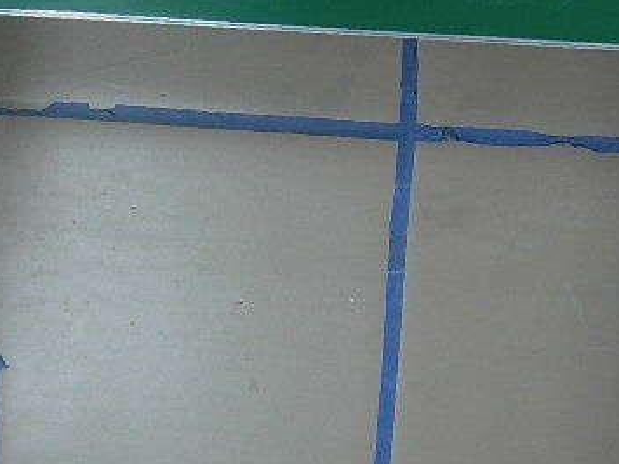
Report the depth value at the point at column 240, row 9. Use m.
0.409 meters
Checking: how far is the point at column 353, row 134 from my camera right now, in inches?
19.1 inches
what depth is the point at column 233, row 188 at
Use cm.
49.6 centimeters
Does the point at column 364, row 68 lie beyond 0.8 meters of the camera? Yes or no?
No
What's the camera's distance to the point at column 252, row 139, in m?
0.491 meters
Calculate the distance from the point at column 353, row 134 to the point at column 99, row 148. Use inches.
6.1 inches
